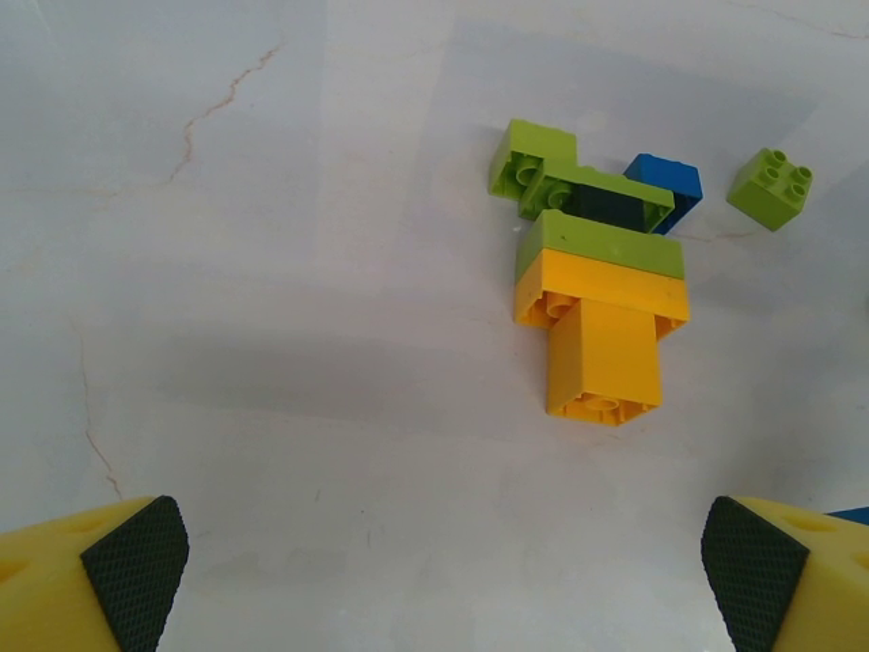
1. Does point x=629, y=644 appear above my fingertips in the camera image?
No.
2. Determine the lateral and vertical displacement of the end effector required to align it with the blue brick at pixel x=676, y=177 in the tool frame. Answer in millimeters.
Right by 109 mm / up by 27 mm.
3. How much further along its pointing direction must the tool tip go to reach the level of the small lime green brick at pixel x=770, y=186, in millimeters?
214 mm.
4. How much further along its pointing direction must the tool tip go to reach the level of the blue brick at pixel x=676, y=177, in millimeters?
182 mm.
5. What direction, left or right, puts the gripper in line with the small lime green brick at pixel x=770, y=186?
Right.
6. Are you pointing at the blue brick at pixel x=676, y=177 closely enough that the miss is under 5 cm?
No.
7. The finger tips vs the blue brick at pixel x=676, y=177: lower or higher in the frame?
Lower.
